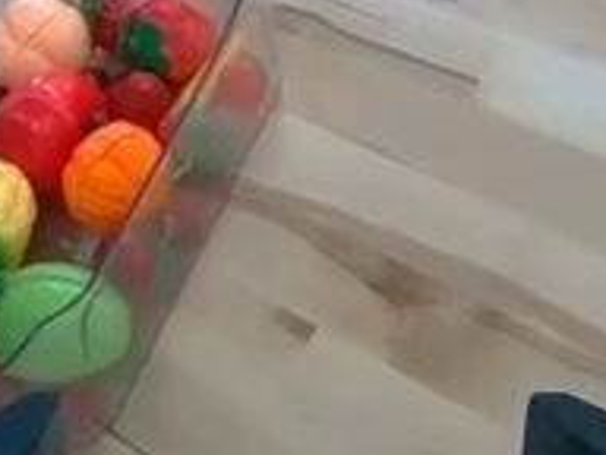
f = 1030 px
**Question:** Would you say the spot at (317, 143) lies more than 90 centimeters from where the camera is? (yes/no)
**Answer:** No

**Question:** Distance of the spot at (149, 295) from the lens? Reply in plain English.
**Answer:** Approximately 44.7 centimeters.

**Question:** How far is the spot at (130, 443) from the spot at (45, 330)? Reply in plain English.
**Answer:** Roughly 6.1 centimeters in a straight line.

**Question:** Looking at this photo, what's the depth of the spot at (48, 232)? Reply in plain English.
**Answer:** Looks like 48.2 centimeters.

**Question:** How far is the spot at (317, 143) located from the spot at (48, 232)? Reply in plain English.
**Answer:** It comes to 13.5 centimeters.

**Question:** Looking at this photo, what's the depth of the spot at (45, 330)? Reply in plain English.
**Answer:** Its depth is about 42.7 centimeters.

